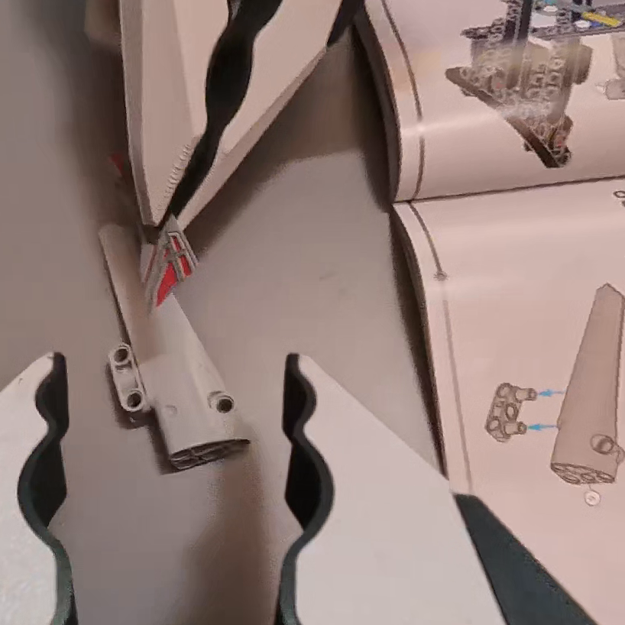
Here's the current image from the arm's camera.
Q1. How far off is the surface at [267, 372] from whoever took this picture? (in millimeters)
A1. 192

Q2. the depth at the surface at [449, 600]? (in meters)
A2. 0.076

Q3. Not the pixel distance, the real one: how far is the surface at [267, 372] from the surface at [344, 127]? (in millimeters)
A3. 93

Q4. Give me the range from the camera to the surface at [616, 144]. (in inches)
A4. 8.9

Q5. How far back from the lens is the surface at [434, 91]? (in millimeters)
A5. 216

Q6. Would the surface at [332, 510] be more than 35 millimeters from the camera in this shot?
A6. yes

